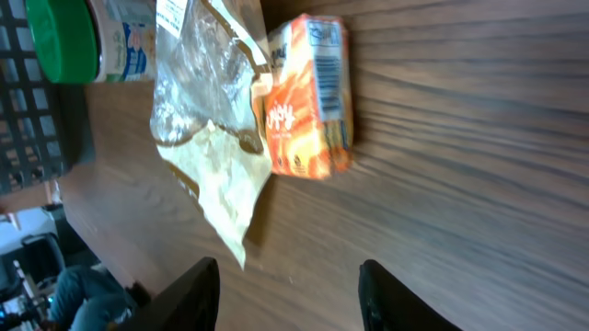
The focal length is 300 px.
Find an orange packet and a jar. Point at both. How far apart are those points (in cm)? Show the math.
Orange packet: pixel (306, 110), depth: about 14.0 cm
Jar: pixel (93, 33), depth: about 20.6 cm
Difference across the image: about 15.9 cm
Depth difference = 20.6 - 14.0 = 6.6 cm
Straight-line distance = sqrt(difference across the image^2 + depth difference^2) = sqrt(15.9^2 + 6.6^2) = 17.2 cm
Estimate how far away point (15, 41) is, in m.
0.36
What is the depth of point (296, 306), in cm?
23.3
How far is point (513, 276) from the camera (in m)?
0.13
